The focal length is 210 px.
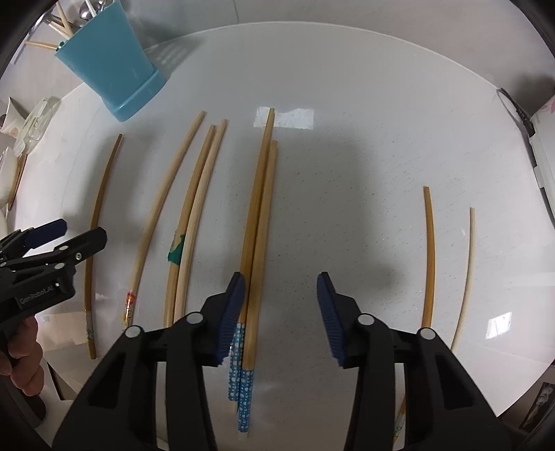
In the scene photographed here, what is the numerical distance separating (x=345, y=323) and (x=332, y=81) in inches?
7.95

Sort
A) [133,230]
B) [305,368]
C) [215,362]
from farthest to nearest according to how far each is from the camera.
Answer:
[133,230]
[305,368]
[215,362]

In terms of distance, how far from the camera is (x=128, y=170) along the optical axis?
0.525ft

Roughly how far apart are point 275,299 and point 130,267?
122 mm

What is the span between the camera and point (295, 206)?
144 mm

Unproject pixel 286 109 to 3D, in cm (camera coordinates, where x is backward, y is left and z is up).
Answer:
(-16.2, -0.3, 9.9)

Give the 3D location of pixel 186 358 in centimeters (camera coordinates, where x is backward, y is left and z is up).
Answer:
(-5.5, 3.2, -4.3)

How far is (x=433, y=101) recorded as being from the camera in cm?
16.2

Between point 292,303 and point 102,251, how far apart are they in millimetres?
178

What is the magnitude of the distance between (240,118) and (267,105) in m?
0.03

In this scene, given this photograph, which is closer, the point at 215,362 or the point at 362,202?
the point at 215,362

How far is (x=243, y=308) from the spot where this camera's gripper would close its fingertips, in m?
0.03

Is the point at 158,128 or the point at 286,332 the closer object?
the point at 286,332

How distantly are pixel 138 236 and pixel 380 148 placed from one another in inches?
8.23

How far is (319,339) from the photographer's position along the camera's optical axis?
126 millimetres

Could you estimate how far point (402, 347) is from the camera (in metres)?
0.06

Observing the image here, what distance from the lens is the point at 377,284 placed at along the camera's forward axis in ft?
0.43

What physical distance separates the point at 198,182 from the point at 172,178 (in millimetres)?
26

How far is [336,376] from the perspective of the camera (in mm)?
119

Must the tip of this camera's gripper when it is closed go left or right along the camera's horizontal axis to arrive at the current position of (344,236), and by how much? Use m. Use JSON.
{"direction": "right", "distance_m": 0.040}

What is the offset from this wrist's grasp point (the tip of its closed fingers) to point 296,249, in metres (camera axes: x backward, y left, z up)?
(-0.009, -0.008, 0.021)

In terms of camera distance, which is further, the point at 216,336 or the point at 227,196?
the point at 227,196

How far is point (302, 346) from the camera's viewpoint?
0.12m

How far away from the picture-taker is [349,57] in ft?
0.58

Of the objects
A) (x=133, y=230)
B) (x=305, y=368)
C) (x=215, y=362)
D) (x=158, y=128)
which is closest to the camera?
(x=215, y=362)

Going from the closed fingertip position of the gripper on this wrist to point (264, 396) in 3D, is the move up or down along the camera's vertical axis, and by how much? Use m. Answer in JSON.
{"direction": "down", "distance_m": 0.086}

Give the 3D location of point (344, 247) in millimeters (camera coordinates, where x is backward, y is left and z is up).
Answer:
(-137, -41, -14)
